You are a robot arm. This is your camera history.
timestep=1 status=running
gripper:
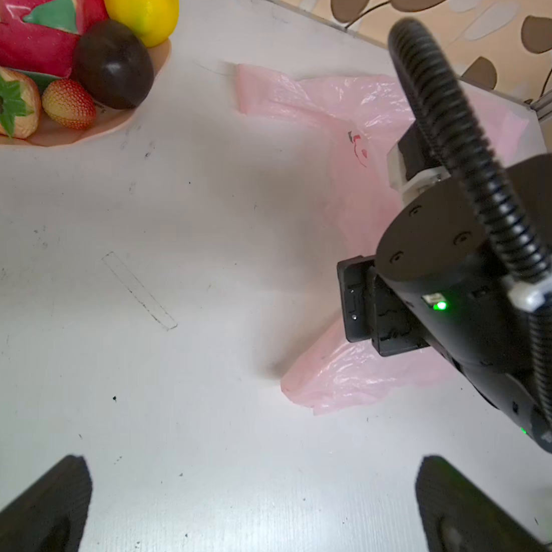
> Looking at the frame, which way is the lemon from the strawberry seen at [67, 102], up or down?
up
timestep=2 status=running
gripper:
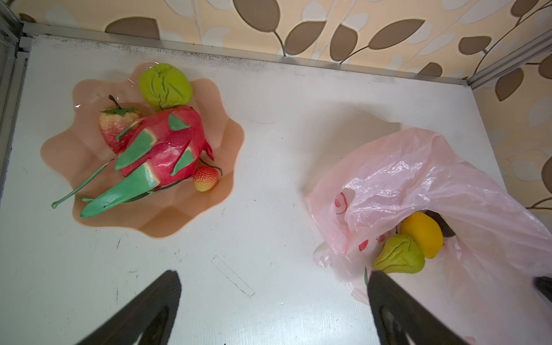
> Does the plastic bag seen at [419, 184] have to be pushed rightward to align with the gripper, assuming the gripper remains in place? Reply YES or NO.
NO.
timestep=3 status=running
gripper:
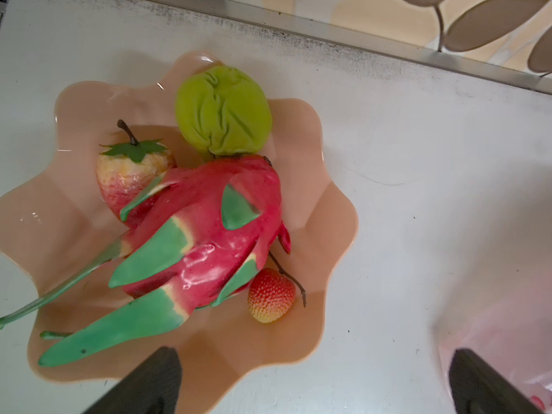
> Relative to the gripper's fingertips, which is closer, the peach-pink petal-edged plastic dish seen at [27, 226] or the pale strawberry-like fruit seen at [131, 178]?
pale strawberry-like fruit
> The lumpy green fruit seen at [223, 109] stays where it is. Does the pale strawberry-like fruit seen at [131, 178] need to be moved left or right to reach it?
right
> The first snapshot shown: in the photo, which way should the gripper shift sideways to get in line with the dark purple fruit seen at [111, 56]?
left
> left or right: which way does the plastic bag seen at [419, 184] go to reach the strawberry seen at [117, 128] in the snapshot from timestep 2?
left
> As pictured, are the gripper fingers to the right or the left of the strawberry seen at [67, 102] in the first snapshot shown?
right
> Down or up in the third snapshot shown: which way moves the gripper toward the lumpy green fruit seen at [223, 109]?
up
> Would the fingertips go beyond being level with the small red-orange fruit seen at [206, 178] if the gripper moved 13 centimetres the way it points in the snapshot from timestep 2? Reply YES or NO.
NO.
